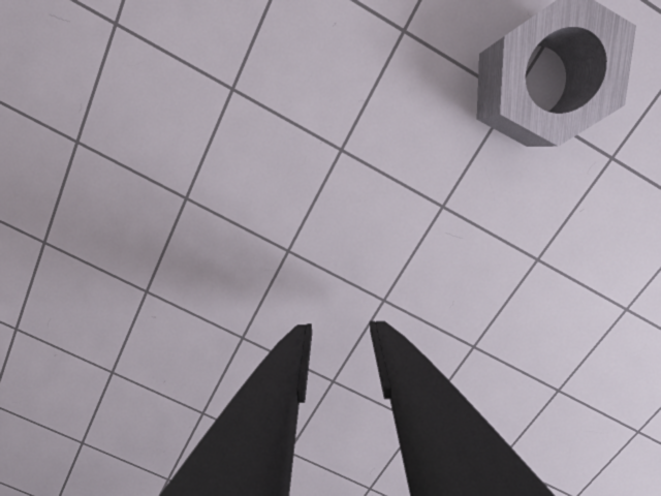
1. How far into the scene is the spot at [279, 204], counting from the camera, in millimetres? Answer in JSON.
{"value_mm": 143}
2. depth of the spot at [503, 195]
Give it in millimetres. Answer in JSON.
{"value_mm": 140}
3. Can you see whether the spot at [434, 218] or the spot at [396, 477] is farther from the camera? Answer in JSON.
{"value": "spot at [396, 477]"}
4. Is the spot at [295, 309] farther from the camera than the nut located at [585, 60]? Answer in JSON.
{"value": true}
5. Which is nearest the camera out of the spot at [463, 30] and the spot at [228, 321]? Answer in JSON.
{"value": "spot at [463, 30]"}
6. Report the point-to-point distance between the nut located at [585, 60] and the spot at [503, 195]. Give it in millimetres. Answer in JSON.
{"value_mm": 50}
